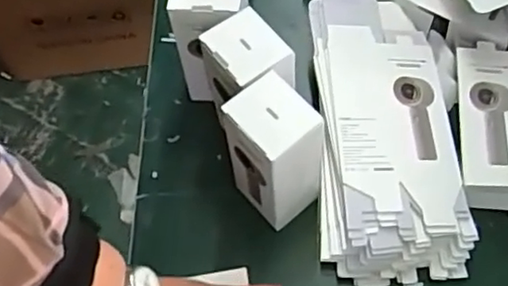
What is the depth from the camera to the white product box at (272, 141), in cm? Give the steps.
Opposite edges: (228, 100), (316, 198)
Physical size parallel to the image plane ≈ 12.4 cm
Size in the image = √((316 − 228)² + (198 − 100)²) = 132 px
Focal length ≈ 620 px
Depth = focal length × physical size ÷ size in the image = 620 × 12.4 ÷ 132 = 58.2 cm
